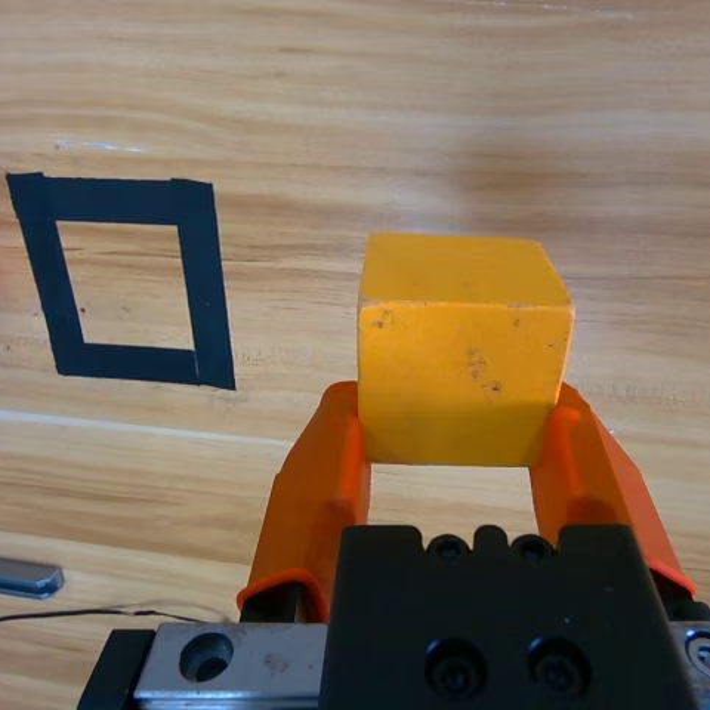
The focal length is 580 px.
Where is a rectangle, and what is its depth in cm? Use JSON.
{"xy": [126, 280], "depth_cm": 28.0}
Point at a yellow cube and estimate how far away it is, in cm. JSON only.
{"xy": [462, 351], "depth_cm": 12.0}
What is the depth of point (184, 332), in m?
0.287
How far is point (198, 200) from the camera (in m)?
0.258
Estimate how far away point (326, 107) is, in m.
0.233
